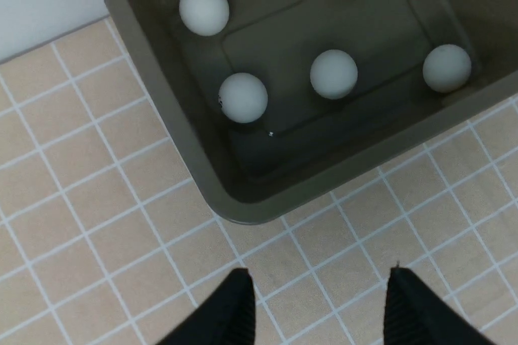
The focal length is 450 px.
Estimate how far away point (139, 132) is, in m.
0.38
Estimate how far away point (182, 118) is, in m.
0.30
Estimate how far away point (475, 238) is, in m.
0.41
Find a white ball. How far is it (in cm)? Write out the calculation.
Location: (447, 63)
Edge pixels: (436, 48), (457, 89)
Size in the image = √((457 − 436)² + (89 − 48)²) = 46 px
Actual size ≈ 4.0 cm
Depth = focal length × actual size ÷ size in the image = 450 × 4.0 ÷ 46 = 39.1 cm
